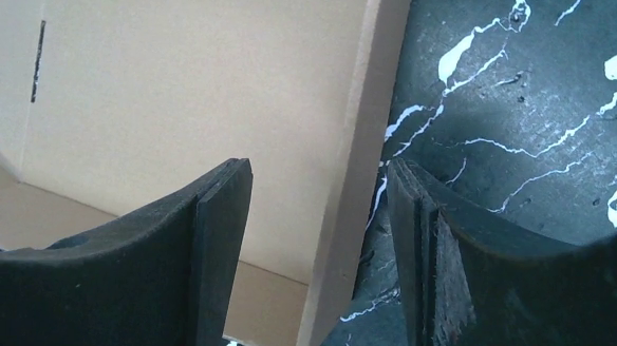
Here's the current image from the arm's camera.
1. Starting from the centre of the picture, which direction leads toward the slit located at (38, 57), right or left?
Left
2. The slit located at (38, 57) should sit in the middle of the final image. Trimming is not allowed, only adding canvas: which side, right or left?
Left
